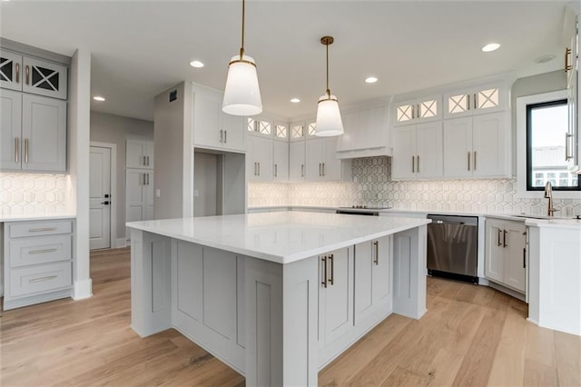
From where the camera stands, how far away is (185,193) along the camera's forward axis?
12.9 ft

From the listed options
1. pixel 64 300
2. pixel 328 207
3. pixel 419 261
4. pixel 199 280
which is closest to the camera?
pixel 199 280

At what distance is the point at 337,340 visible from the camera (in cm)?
206

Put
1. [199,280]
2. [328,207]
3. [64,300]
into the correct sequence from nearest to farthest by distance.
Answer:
1. [199,280]
2. [64,300]
3. [328,207]

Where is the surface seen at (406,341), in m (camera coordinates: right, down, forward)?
(0.87, 1.11, 2.27)

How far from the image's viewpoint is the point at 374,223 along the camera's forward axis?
2346 millimetres

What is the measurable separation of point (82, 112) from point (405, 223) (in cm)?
342

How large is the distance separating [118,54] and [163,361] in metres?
3.06

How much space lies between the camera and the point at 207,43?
9.75 feet

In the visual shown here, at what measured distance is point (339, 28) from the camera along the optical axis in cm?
267

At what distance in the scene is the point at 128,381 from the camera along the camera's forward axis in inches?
70.2

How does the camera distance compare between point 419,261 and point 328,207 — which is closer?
point 419,261

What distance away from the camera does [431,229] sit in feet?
13.2

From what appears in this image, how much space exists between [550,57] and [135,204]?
6.75m

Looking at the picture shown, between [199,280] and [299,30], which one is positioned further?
[299,30]

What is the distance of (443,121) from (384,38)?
182cm

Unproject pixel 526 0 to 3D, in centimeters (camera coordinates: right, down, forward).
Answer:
(178, -146, 227)

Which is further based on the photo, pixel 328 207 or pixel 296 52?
pixel 328 207

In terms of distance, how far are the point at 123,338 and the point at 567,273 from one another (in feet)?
11.7

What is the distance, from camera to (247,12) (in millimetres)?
2451

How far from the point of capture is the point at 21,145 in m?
3.11

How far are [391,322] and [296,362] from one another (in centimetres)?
150

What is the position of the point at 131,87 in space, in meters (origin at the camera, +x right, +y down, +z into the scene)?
(-2.25, -1.49, 4.23)
